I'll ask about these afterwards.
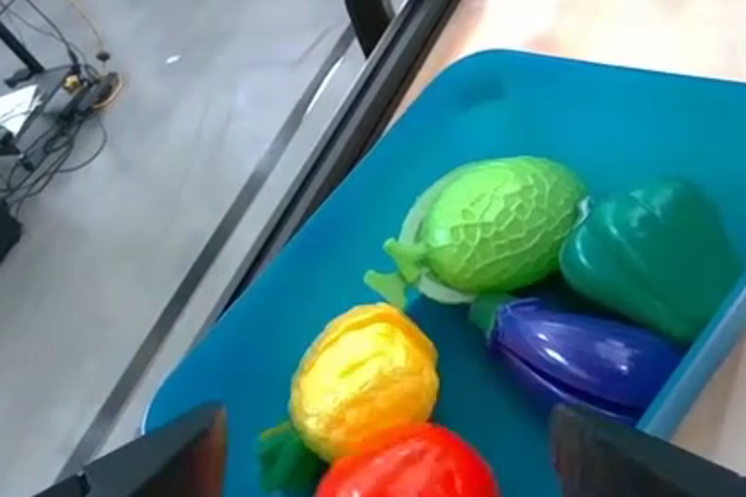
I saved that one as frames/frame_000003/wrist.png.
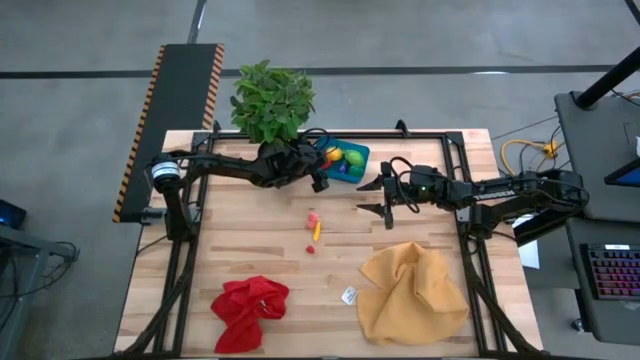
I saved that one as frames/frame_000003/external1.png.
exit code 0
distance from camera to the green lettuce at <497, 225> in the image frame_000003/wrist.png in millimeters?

200 mm

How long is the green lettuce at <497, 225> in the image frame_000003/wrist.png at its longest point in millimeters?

69 mm

